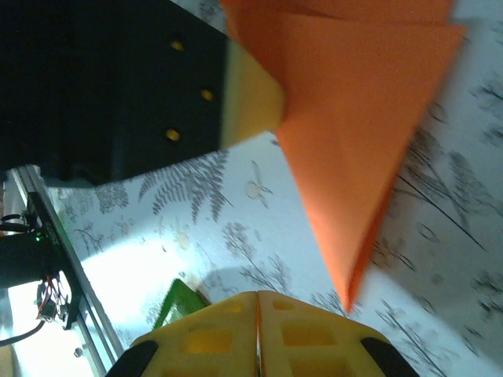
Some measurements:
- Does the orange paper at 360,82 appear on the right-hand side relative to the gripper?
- yes
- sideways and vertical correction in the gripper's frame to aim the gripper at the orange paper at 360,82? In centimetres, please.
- 3.6 centimetres right and 6.0 centimetres up
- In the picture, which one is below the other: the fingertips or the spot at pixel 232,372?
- the spot at pixel 232,372
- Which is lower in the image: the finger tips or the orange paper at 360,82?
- the finger tips
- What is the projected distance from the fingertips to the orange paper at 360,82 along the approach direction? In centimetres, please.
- 4.1 centimetres
